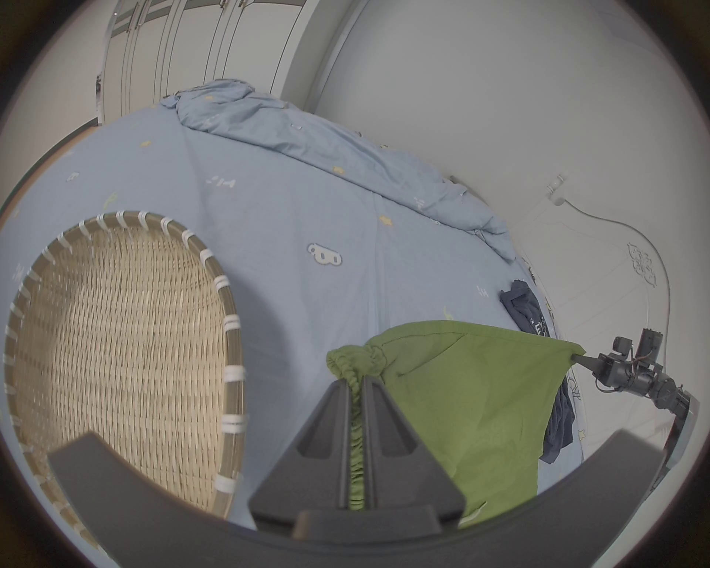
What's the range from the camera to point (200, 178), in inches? I'd say 9.5 inches.
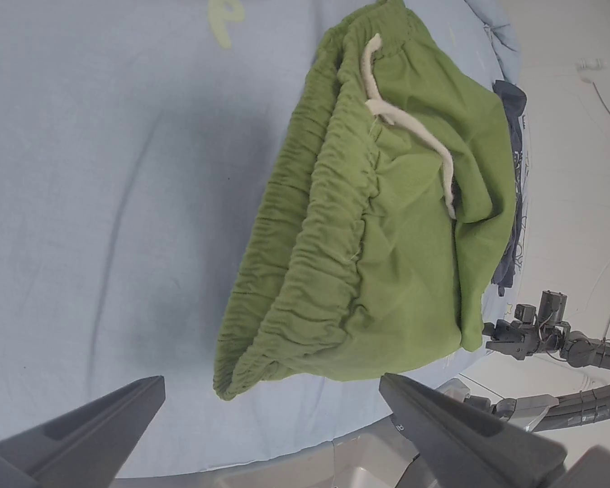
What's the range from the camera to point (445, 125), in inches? I'd say 6.2 inches.
